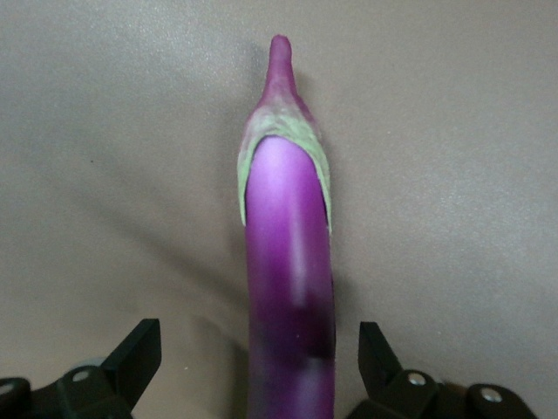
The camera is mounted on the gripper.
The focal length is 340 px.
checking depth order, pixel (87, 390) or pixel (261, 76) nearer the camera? That's pixel (87, 390).
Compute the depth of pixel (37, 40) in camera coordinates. It's roughly 0.155 meters from the lens.
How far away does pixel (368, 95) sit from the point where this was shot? 0.151 meters.
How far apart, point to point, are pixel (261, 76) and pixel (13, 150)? Roughly 0.126 meters in a straight line.
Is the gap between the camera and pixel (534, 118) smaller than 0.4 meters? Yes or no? Yes
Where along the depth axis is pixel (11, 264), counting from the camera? 0.172 meters, roughly.
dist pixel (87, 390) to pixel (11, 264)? Around 0.114 meters.
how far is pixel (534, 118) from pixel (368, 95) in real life Best guess: 0.074 meters.
